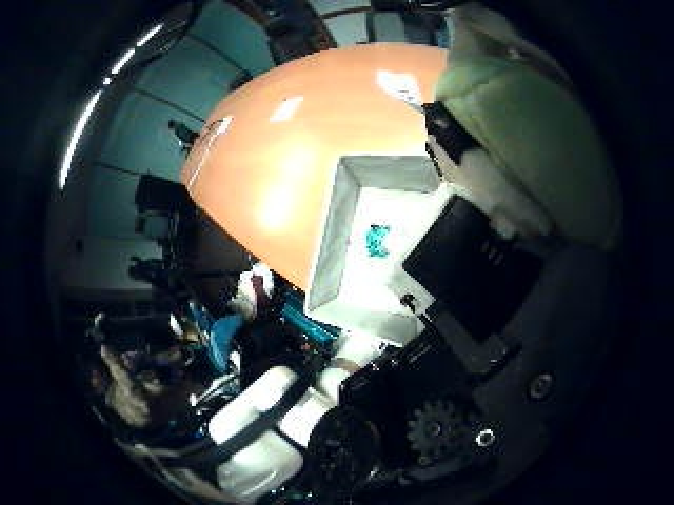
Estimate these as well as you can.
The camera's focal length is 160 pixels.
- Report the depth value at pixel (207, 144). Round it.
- 1.05m
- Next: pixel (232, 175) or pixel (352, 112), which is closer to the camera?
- pixel (352, 112)
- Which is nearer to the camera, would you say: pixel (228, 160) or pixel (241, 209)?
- pixel (241, 209)
